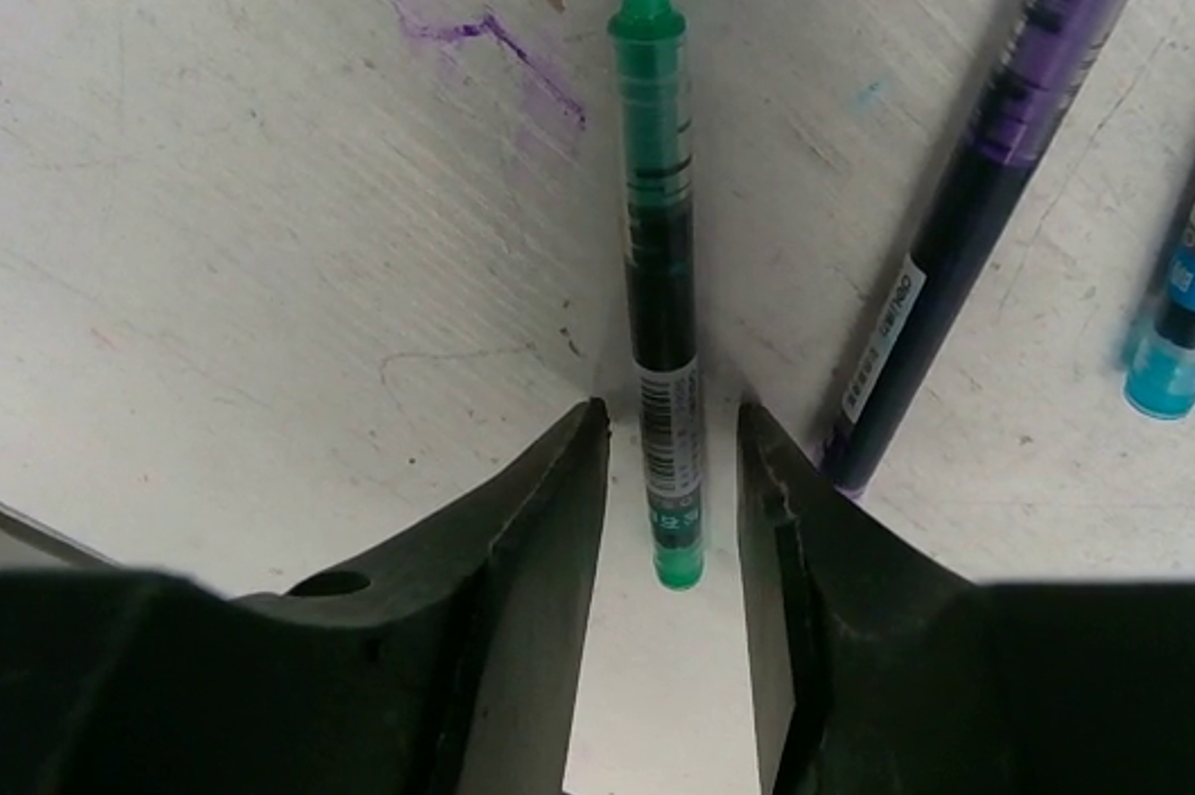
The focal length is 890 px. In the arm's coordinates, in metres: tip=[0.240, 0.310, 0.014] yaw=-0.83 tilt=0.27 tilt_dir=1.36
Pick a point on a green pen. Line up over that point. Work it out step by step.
Green pen: pixel (649, 30)
Where the gripper would land: (670, 425)
Offset right in the picture: about 0.000 m
Offset up in the picture: about 0.069 m
Picture right, in the arm's axes = (cos(yaw), sin(yaw)) = (cos(-0.83), sin(-0.83)) = (0.675, -0.738)
Picture up, in the arm's axes = (-sin(yaw), cos(yaw)) = (0.738, 0.675)
Move = offset right * picture right + offset up * picture up = 0.000 * (0.675, -0.738) + 0.069 * (0.738, 0.675) = (0.051, 0.047) m
Goal = tip + move = (0.240, 0.310) + (0.051, 0.047) = (0.291, 0.357) m
Length of the move = sqrt(0.051^2 + 0.047^2) = 0.069 m
Lined up before the move (within 0.02 m)? 0.069 >= 0.02, so no
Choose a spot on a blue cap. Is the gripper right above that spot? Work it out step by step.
Blue cap: pixel (1166, 380)
Where the gripper would land: (670, 425)
Offset right in the picture: about 0.070 m
Offset up in the picture: about 0.028 m
Picture right, in the arm's axes = (cos(yaw), sin(yaw)) = (cos(-0.83), sin(-0.83)) = (0.675, -0.738)
Picture up, in the arm's axes = (-sin(yaw), cos(yaw)) = (0.738, 0.675)
Move = offset right * picture right + offset up * picture up = 0.070 * (0.675, -0.738) + 0.028 * (0.738, 0.675) = (0.068, -0.033) m
Goal = tip + move = (0.240, 0.310) + (0.068, -0.033) = (0.308, 0.277) m
Length of the move = sqrt(0.068^2 + (-0.033)^2) = 0.076 m
Lined up (within 0.02 m)? 0.076 >= 0.02, so no
